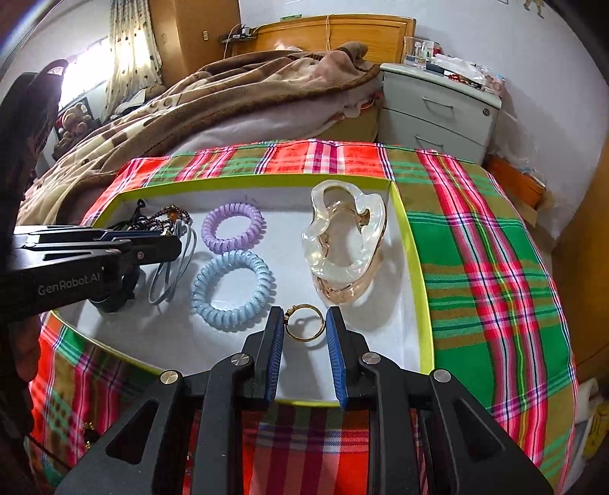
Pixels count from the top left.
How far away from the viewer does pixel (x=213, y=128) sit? Approx. 42.1 centimetres.
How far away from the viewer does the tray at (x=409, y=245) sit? Approx. 12.8 centimetres.
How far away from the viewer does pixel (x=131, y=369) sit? Approx. 11.3 centimetres.
